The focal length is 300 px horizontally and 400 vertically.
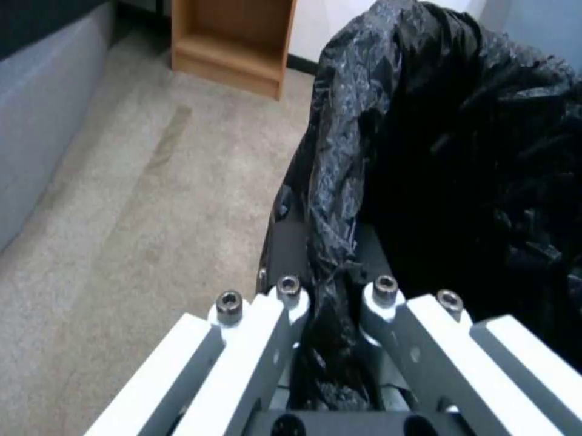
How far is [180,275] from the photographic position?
0.525 m

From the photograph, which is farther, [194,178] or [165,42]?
[165,42]

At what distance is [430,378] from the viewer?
70 mm

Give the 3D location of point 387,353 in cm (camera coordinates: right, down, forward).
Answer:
(2.8, 3.0, 8.6)

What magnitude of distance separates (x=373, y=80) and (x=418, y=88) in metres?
0.043

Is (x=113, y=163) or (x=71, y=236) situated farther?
(x=113, y=163)

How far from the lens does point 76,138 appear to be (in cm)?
67.9

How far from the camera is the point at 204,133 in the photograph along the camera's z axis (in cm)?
83.7

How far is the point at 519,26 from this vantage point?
3.804 feet

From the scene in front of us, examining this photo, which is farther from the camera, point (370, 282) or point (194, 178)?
point (194, 178)

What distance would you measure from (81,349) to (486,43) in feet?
1.689

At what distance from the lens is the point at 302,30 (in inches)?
51.14

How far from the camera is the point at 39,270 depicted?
18.16 inches

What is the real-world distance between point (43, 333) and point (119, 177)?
0.297m

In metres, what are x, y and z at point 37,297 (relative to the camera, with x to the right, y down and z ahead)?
(-0.381, 0.091, 0.434)

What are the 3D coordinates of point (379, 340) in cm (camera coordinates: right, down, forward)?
(2.6, 2.8, 8.8)

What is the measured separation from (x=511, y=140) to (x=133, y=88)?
3.201 feet

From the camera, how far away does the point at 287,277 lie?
0.095m

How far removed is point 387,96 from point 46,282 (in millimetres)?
544

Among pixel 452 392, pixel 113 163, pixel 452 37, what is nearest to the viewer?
pixel 452 392

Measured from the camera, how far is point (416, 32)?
5.57 inches

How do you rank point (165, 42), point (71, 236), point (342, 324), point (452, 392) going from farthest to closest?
point (165, 42), point (71, 236), point (342, 324), point (452, 392)
